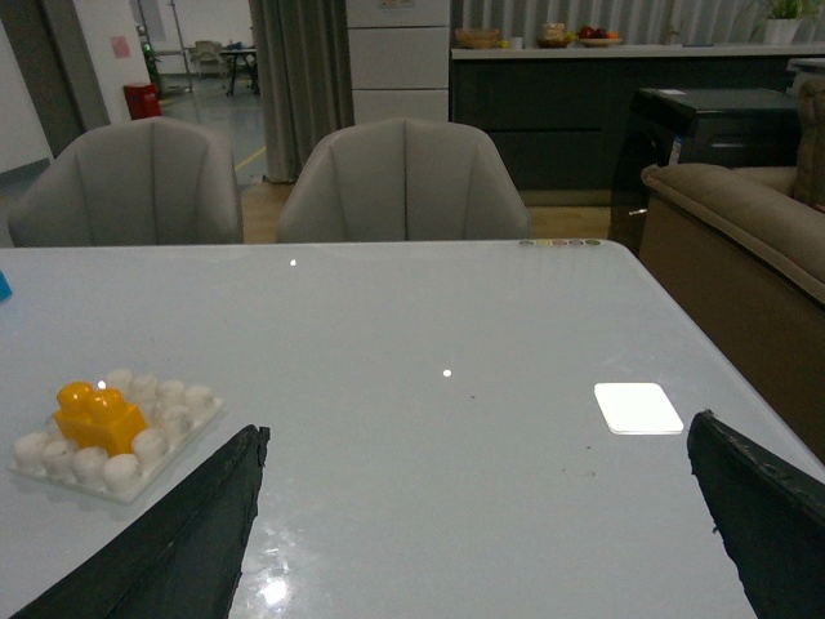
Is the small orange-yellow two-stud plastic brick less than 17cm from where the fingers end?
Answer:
No
